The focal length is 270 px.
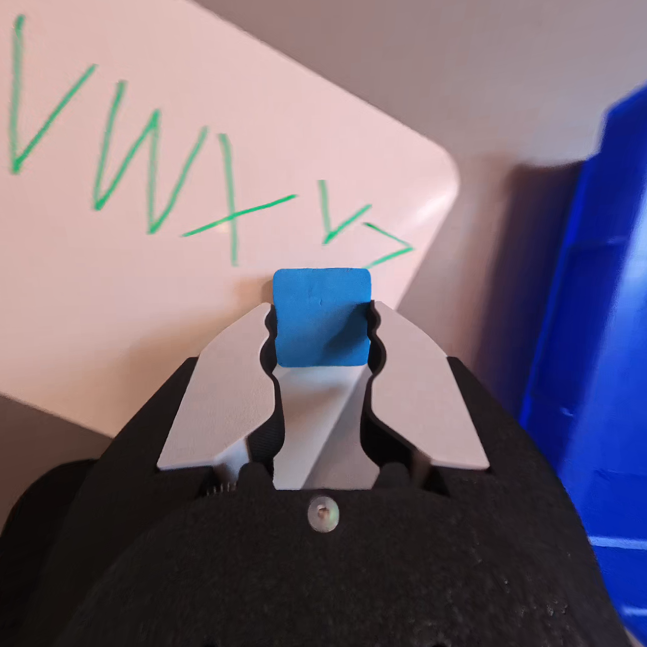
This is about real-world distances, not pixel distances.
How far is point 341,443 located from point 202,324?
111 millimetres

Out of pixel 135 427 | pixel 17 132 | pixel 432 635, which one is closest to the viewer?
pixel 432 635

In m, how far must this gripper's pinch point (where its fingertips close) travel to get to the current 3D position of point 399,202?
0.073

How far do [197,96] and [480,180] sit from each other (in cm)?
15.7

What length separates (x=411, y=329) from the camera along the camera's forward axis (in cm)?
10.5

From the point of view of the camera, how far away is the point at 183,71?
138mm

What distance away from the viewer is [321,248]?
153mm

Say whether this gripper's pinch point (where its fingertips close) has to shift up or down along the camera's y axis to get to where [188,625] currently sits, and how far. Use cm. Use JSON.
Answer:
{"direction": "down", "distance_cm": 5.0}

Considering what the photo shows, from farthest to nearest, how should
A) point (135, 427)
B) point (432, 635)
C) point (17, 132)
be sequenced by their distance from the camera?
point (17, 132) → point (135, 427) → point (432, 635)

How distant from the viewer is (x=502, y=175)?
0.152 meters

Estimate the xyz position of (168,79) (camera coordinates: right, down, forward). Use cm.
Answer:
(-7.9, -12.4, 13.8)

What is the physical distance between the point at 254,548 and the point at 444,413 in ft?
0.177

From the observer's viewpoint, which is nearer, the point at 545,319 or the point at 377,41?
the point at 377,41

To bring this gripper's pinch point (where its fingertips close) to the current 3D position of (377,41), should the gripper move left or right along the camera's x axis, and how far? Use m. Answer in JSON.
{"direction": "right", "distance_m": 0.028}

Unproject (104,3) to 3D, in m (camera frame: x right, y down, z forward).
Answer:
(-0.106, -0.155, 0.132)

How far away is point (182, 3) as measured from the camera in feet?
0.438

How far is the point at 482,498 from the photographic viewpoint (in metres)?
0.055

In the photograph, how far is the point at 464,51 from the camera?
0.142 m

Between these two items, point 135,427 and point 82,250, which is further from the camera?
point 82,250

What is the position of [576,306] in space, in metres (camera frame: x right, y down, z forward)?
(0.117, -0.008, 0.126)

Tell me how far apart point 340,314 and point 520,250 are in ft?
0.380

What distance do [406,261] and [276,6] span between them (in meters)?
0.143

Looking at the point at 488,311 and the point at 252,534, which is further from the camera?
the point at 488,311

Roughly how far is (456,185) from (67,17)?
21.2 centimetres

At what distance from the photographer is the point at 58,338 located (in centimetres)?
15.4

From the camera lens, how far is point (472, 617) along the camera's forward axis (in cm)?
3.9

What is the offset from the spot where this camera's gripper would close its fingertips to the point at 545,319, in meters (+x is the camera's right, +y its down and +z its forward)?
(0.131, 0.006, 0.016)
